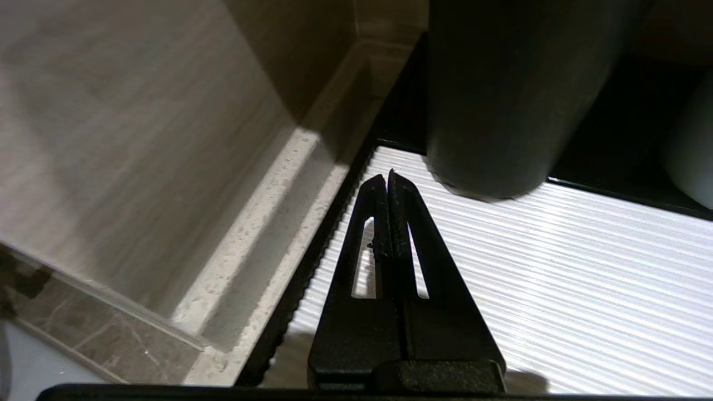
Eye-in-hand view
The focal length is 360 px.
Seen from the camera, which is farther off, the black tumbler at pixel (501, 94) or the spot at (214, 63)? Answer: spot at (214, 63)
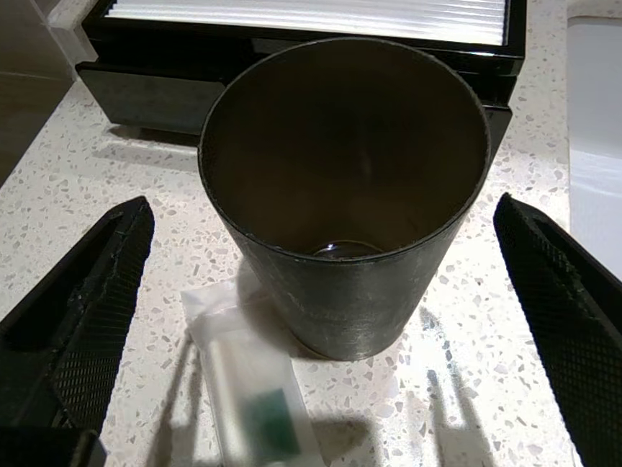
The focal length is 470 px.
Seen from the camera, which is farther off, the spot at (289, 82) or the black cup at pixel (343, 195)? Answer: black cup at pixel (343, 195)
